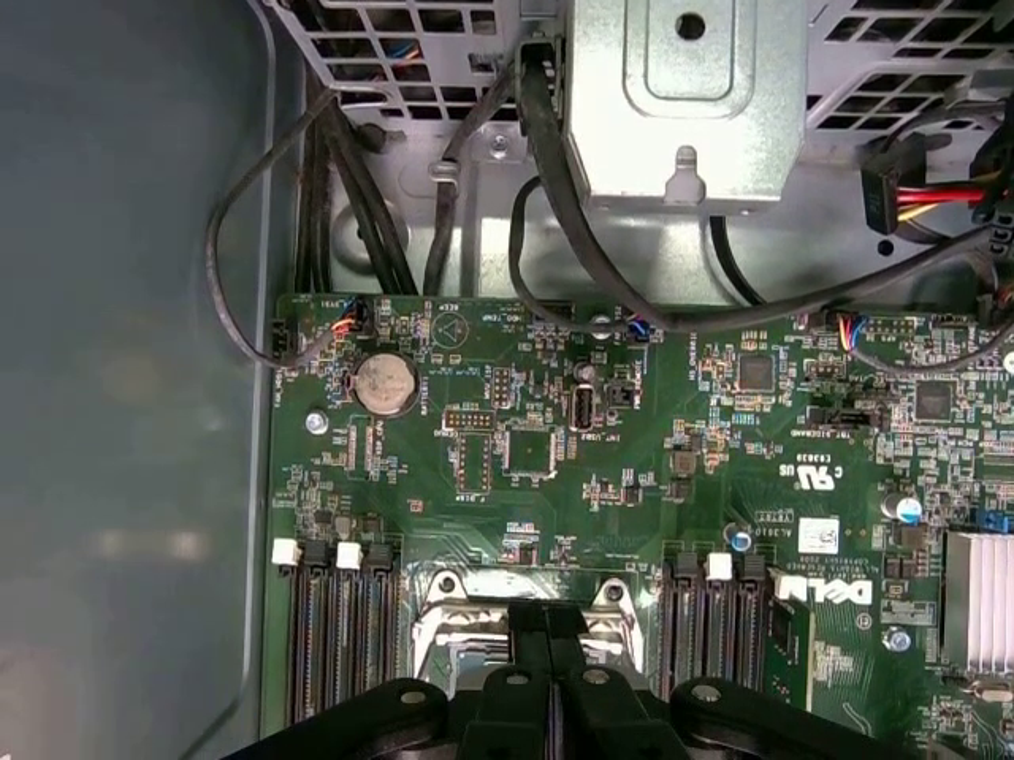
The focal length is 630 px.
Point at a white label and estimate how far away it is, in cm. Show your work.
Location: (818, 531)
Edge pixels: (799, 535), (838, 535)
Apparent span = 838 - 799 = 39 px
Physical span ~ 1.3 cm
Depth = focal length * physical span / apparent span = 630 * 1.3 / 39 = 21.0 cm
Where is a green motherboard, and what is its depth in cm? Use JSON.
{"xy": [754, 505], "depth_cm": 20.6}
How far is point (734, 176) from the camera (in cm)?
12.7
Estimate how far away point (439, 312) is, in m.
0.211
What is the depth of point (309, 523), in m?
0.212
